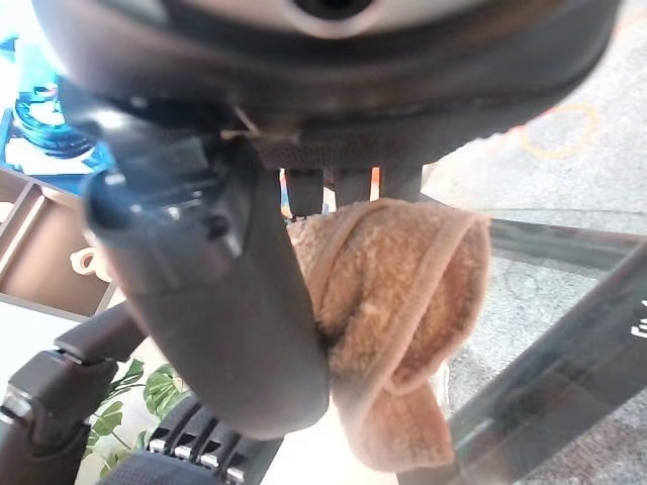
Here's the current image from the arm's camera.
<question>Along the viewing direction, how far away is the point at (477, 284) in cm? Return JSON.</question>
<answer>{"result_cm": 7.3}</answer>
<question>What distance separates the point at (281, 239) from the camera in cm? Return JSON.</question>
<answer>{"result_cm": 6.7}</answer>
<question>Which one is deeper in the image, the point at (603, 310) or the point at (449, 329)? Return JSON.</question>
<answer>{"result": "point at (603, 310)"}</answer>
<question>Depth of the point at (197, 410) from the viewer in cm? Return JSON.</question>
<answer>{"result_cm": 20.4}</answer>
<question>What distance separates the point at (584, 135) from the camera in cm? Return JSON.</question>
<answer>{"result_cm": 60.0}</answer>
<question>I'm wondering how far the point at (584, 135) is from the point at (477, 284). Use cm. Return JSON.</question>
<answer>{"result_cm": 75.1}</answer>
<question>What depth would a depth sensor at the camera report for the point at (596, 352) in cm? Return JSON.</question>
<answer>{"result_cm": 17.7}</answer>
